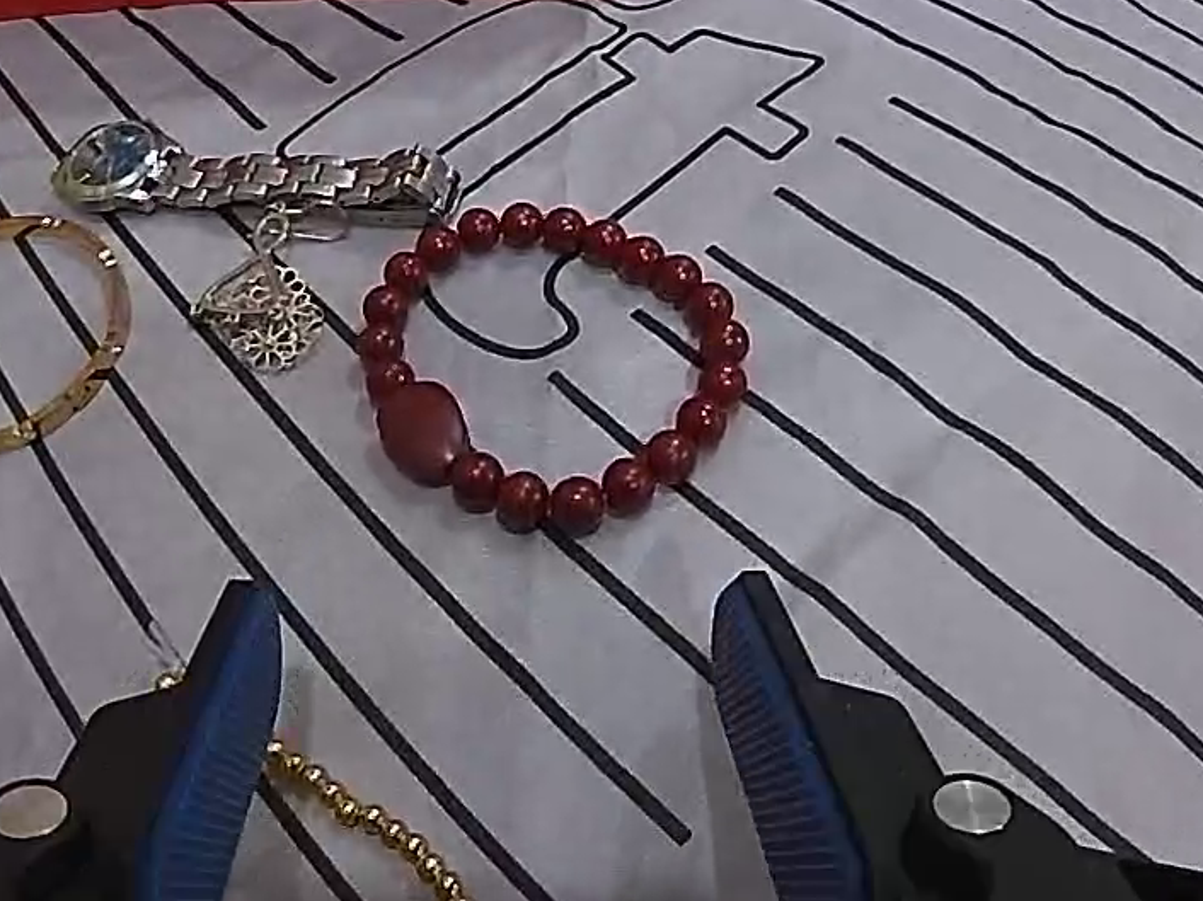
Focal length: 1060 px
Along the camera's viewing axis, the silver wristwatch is 0.208 meters out.
